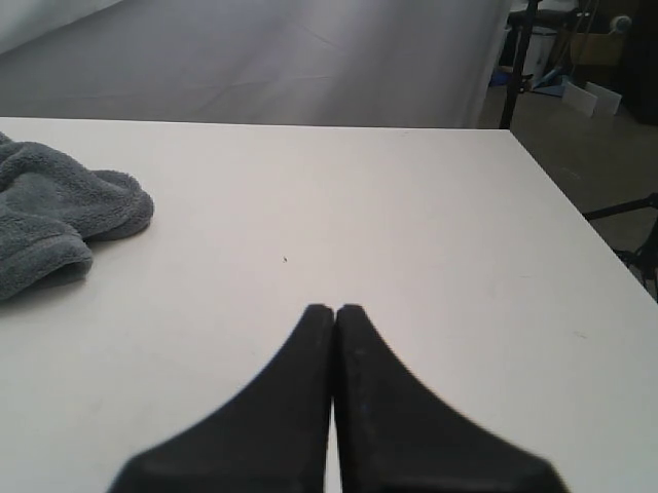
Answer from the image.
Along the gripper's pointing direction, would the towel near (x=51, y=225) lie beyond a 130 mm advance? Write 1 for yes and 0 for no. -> 1
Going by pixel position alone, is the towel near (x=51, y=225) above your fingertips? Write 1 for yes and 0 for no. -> 1.
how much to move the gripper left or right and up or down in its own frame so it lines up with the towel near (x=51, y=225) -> 19.5 cm left; 5.3 cm down.
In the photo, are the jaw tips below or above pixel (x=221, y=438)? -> Above.
